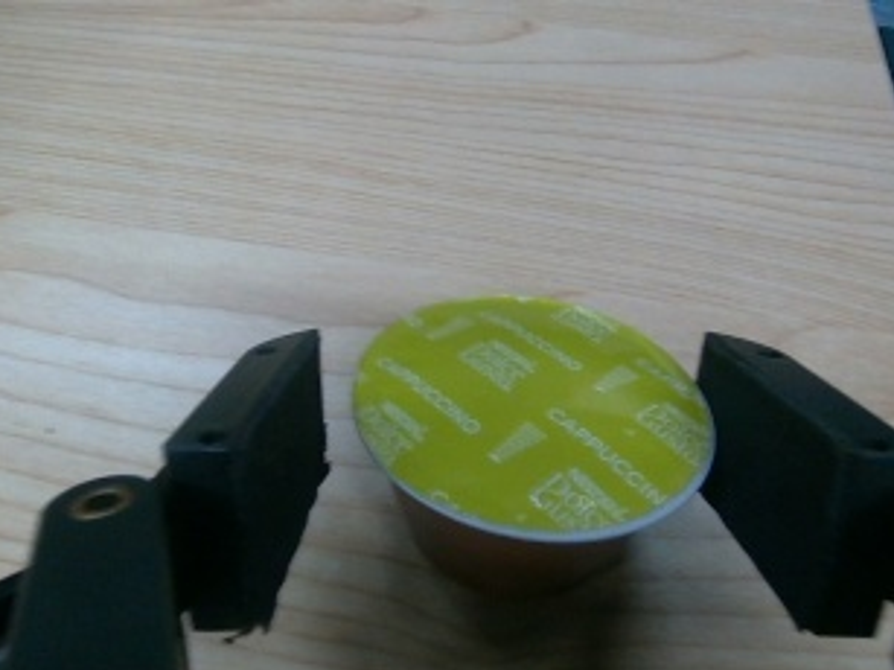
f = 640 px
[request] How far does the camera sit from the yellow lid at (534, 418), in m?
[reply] approximately 0.079 m
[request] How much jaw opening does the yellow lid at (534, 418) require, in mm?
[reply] approximately 46 mm
